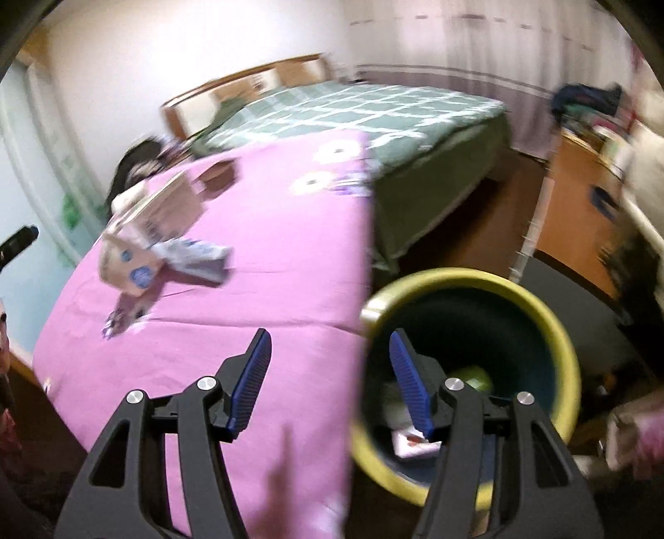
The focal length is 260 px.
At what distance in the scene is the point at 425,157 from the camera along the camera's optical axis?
0.805 metres

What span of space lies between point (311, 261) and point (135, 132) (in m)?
2.489

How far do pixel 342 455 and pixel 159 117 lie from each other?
2640 mm

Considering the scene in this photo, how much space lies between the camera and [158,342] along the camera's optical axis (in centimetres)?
19.6

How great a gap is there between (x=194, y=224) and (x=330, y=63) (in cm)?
324.4

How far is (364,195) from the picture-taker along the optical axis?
29.1 cm

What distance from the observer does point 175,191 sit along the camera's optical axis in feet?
0.936

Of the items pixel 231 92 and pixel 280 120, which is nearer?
pixel 280 120

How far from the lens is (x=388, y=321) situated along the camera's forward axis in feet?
0.803

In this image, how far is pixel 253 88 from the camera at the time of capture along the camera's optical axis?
192.5 centimetres

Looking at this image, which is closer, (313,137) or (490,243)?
(313,137)

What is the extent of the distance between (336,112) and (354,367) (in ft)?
5.091

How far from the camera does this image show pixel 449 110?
1072mm

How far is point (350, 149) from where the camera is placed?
36.8 centimetres

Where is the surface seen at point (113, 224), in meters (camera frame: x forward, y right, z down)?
(0.445, -0.521, -0.115)

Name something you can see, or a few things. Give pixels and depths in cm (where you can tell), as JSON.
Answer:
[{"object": "yellow-rimmed bin", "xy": [552, 315]}, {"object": "green bottle", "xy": [473, 377]}, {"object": "bluish wrapper", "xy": [195, 259], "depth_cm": 23.3}, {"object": "beige packet", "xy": [133, 265], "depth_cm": 21.0}]

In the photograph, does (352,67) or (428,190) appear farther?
(352,67)

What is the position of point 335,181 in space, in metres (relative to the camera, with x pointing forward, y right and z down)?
(0.317, 0.008, -0.116)
